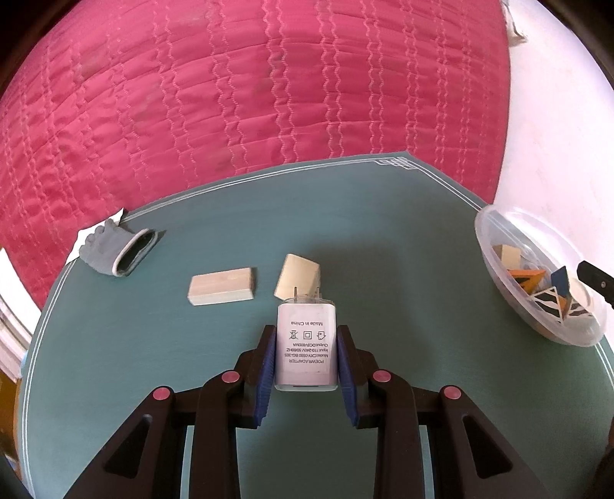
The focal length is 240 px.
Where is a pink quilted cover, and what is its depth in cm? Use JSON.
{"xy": [269, 96], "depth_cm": 34.8}
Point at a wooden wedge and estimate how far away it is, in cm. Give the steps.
Pixel: (297, 275)
Edges: (279, 274), (319, 287)
Span in the image = sqrt((319 - 279)^2 + (287 - 274)^2) = 42 px
Real span ≈ 3.5 cm
Depth = focal length * real span / span in the image = 240 * 3.5 / 42 = 20.0 cm
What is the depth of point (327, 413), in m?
0.131
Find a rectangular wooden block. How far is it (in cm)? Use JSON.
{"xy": [221, 286], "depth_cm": 19.8}
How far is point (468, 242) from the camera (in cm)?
24.0
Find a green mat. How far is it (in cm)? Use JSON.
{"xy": [384, 230], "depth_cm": 26.3}
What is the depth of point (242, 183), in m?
0.390
